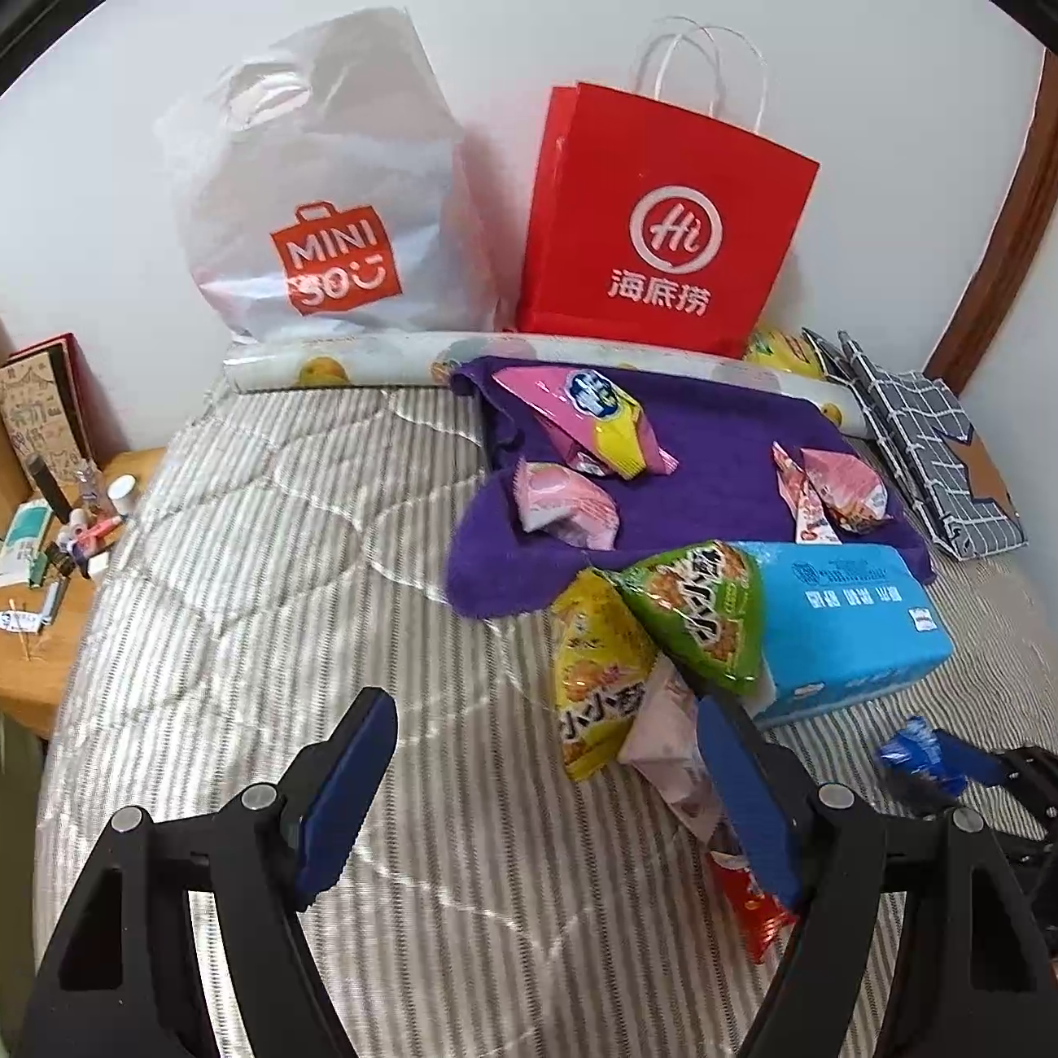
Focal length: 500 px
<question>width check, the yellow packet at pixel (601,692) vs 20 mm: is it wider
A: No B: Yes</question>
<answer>B</answer>
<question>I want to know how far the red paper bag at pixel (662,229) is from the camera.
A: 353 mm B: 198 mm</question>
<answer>A</answer>
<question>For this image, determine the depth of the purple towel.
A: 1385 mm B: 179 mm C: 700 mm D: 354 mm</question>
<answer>D</answer>
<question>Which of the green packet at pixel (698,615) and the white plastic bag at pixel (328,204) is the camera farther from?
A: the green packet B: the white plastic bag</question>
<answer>B</answer>
